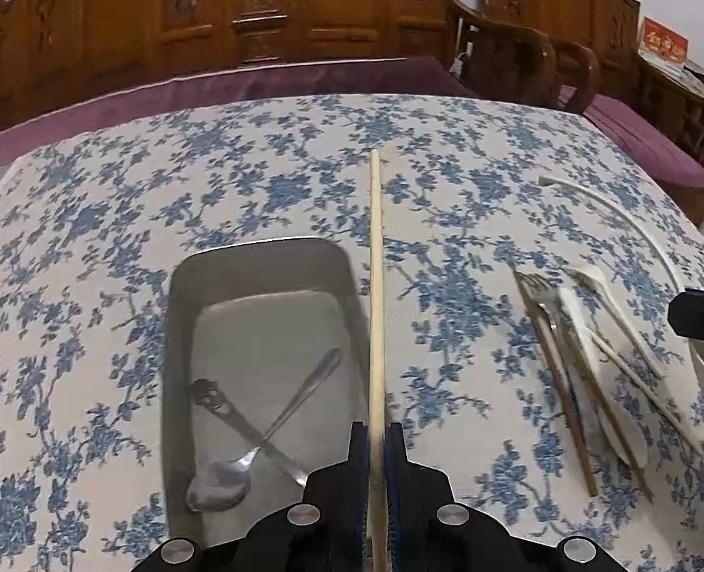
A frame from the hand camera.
Query: From where this photo was taken, how far away is point (623,418), in metres?
Result: 0.241 m
Query: depth check: point (435,238) vs point (627,417), which is farther
Result: point (435,238)
Query: please estimate depth for point (312,77)
(Unit: metres)
Result: 0.973 m
Query: I want the one farther from the camera, point (523,382) or point (513,87).
Result: point (513,87)
Query: So how far away from us is point (290,409) in this picture, in metres?
Result: 0.253 m
Query: How much is the distance from point (623,418) to point (290,409), in metres?
Result: 0.243 m
